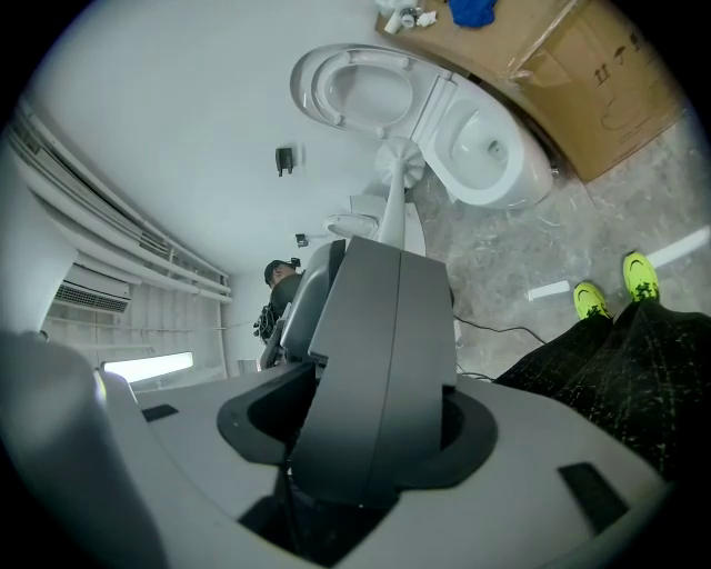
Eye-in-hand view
Input: point (456, 185) vs point (201, 272), which is further away
Output: Point (201, 272), by depth.
Input: point (377, 177) vs point (452, 180), which is further away
Output: Point (377, 177), by depth.
Input: point (440, 157) vs point (232, 346), which is further away
Output: Point (232, 346), by depth.
Input: If I'm looking through this camera, how far away is point (251, 357) (feet)?
Output: Its depth is about 9.1ft.
Input: How long would a straight line from point (232, 346) to point (456, 185) be (feet)?
Output: It's about 12.8ft.
Input: Quick check: how far is point (201, 272) from point (377, 177) (feet)?
Output: Around 10.1ft, point to point.
